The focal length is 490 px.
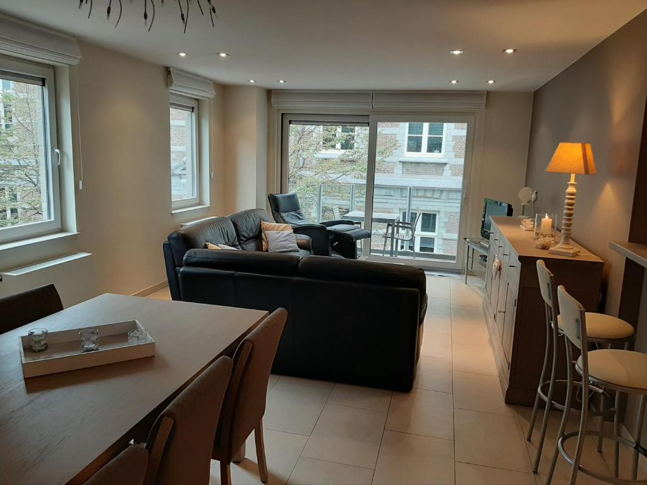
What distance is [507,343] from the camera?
126 inches

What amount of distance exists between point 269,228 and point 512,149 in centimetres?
321

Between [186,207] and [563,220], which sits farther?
[186,207]

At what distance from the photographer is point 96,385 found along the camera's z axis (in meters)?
1.55

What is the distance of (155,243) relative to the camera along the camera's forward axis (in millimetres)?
5176

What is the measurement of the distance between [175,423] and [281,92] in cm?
602

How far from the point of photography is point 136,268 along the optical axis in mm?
4891

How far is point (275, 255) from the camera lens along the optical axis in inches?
124

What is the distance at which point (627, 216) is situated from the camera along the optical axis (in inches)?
105

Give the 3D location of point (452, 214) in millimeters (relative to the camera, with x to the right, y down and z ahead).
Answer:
(1726, -376, 6566)

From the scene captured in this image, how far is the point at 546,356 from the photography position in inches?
97.7

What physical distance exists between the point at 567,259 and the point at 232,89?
16.2 feet

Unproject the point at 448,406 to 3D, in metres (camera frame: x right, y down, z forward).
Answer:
(0.76, 1.00, 2.99)

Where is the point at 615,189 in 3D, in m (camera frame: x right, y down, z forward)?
(1.71, -0.31, 2.89)

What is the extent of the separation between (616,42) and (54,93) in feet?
13.3

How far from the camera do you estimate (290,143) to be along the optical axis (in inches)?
277

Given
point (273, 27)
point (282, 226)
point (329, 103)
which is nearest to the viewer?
point (273, 27)

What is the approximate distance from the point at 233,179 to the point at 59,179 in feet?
9.29

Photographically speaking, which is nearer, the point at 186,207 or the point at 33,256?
the point at 33,256

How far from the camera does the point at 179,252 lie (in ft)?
12.3

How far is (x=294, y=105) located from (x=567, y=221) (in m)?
4.55

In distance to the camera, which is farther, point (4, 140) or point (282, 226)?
point (282, 226)

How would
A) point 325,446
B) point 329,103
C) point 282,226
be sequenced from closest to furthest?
point 325,446 → point 282,226 → point 329,103
